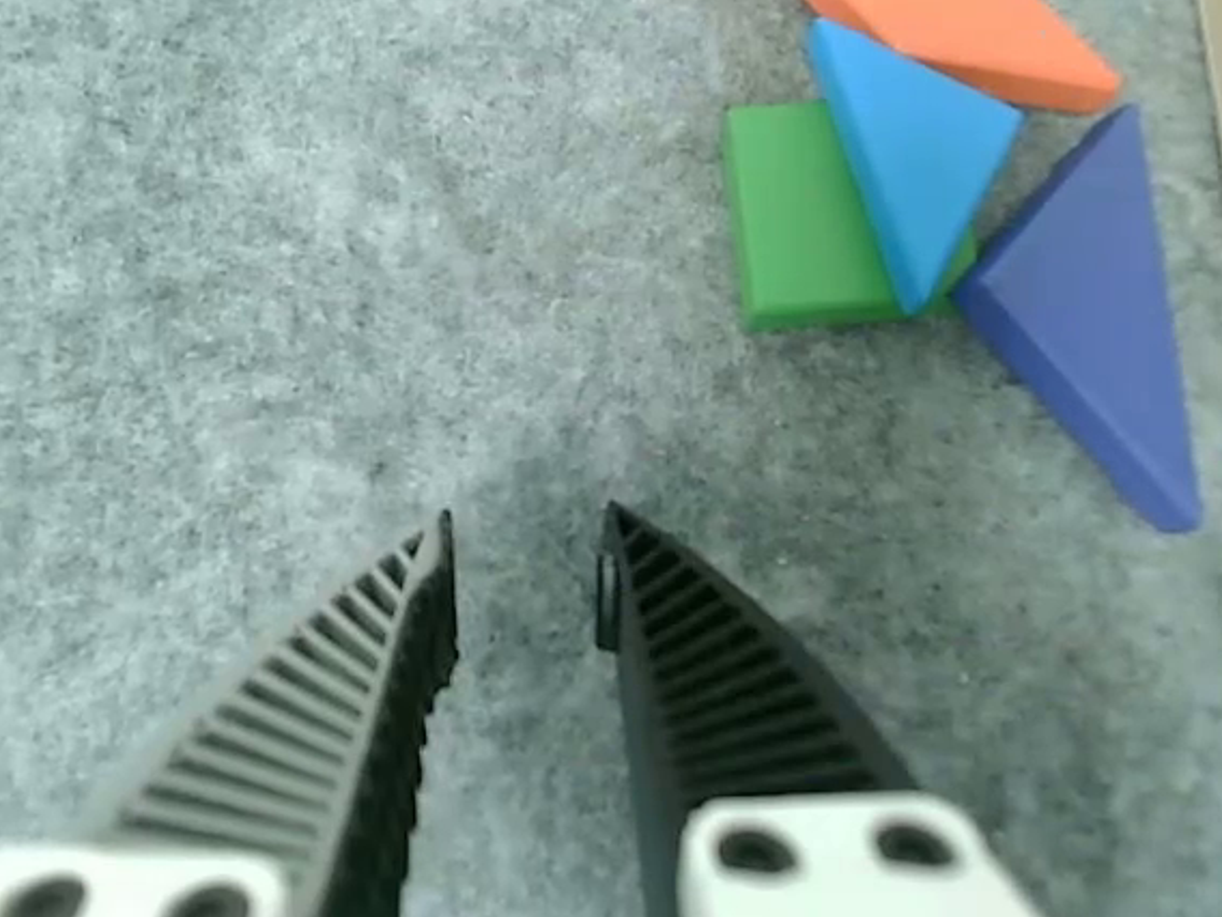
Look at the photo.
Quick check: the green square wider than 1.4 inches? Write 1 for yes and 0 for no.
0
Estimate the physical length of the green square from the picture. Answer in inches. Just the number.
1.3
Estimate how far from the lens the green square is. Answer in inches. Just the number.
5.6
